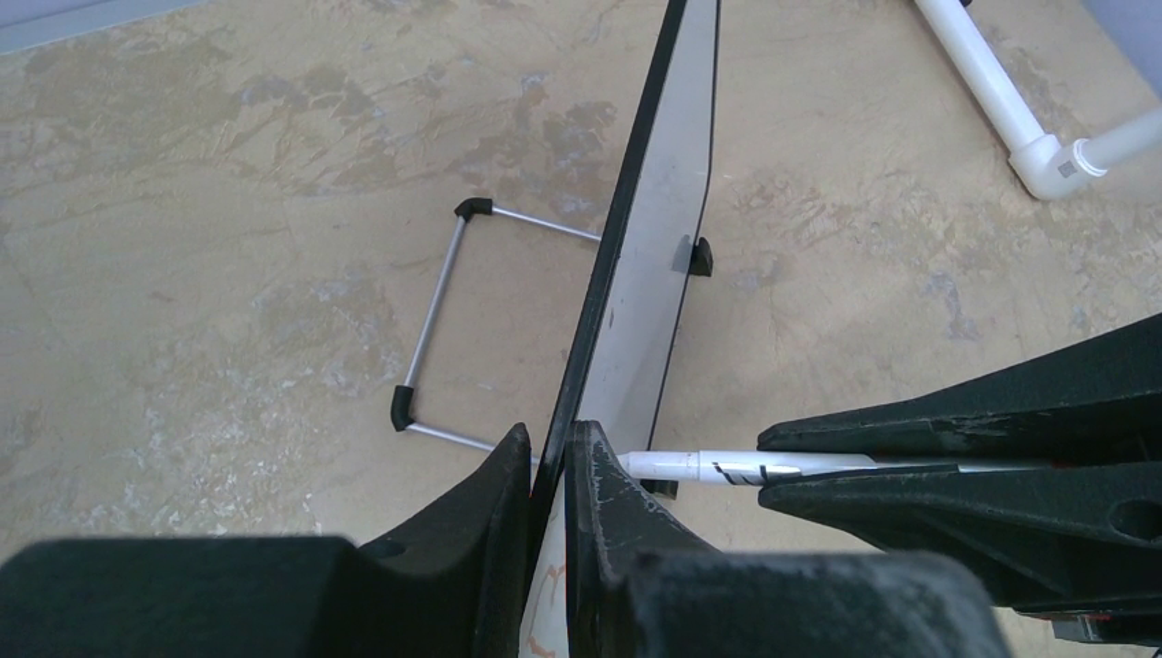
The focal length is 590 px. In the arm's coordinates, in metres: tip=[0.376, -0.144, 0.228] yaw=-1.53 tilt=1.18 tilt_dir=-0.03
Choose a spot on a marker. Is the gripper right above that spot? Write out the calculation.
Marker: pixel (715, 466)
Going straight down, the gripper lands at: (558, 430)
Offset right in the image ≈ 0.050 m
Offset up in the image ≈ -0.006 m
Image right, in the arm's axes = (cos(yaw), sin(yaw)) = (cos(-1.53), sin(-1.53)) = (0.041, -0.999)
Image up, in the arm's axes = (-sin(yaw), cos(yaw)) = (0.999, 0.041)
Move = offset right × image right + offset up × image up = 0.050 × (0.041, -0.999) + (-0.006) × (0.999, 0.041) = (-0.004, -0.050) m
New position = tip + move = (0.376, -0.144) + (-0.004, -0.050) = (0.372, -0.194) m
Length of the move = √((-0.004)² + (-0.050)²) = 0.050 m
Lined up (within 0.02 m)? 0.050 ≥ 0.02, so no
